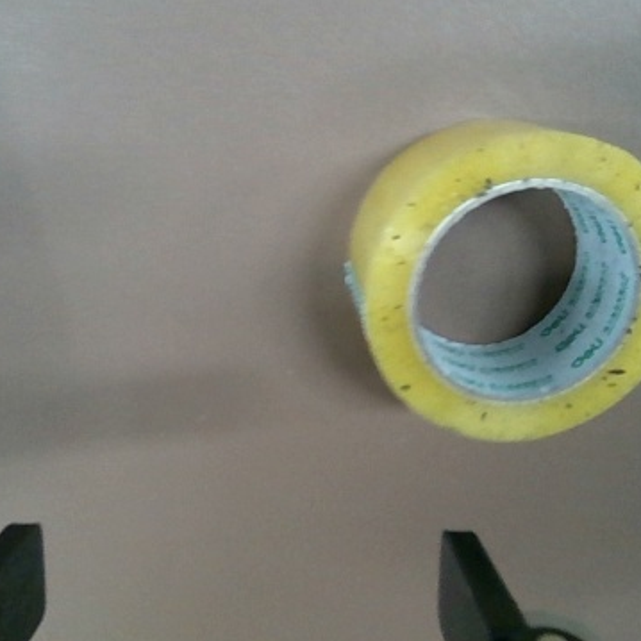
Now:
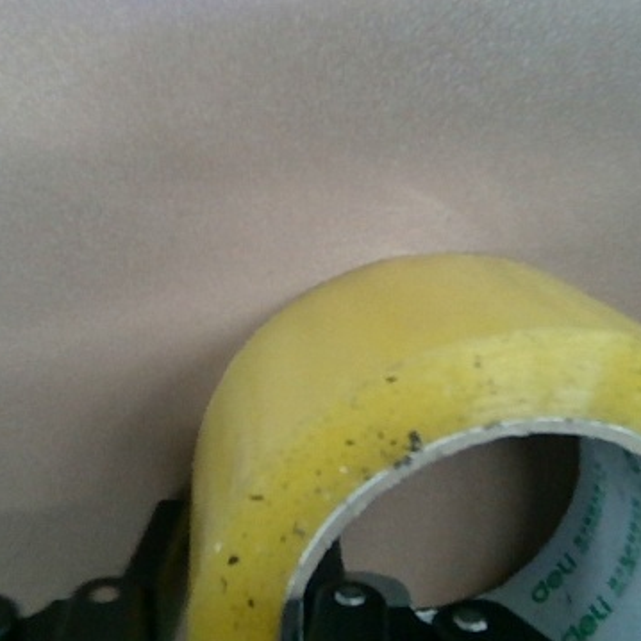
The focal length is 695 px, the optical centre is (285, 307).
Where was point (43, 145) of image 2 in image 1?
[340, 29]
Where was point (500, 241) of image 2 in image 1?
[579, 102]
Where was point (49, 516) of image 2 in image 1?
[307, 247]
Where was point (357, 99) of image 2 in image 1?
[508, 14]
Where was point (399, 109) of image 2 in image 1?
[530, 22]
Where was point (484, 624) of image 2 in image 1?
on the gripper
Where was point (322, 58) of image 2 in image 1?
out of view
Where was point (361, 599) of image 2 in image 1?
on the gripper
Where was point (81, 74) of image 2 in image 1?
out of view
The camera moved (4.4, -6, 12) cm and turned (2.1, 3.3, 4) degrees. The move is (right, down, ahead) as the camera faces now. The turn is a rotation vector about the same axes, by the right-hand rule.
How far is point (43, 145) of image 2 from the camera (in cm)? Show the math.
Same point in image 1: (340, 29)
Lens distortion: small
Without the rotation = (340, 29) rotated by (-2.1, -3.3, -4) degrees = (281, 57)
Shift in x = 281 - 43 = 238 px
Pixels from centre = 281 - 285 = -4 px
Depth = (focal length · move right - pixels from centre · move ahead) / shift = (695 · 4.4 - (-4) · 12) / 238 = (3058 - (-48)) / 238 = 3106 / 238 = 13.1 cm
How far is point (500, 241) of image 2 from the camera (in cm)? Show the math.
Same point in image 1: (579, 102)
Lens distortion: small
Without the rotation = (579, 102) rotated by (-2.1, -3.3, -4) degrees = (517, 116)
Shift in y = 116 - 241 = -125 px
Pixels from centre = 116 - 307 = -191 px
Depth = (focal length · move down - pixels from centre · move ahead) / shift = (695 · (-6) - (-191) · 12) / (-125) = (-4170 - (-2292)) / (-125) = -1878 / (-125) = 15.0 cm
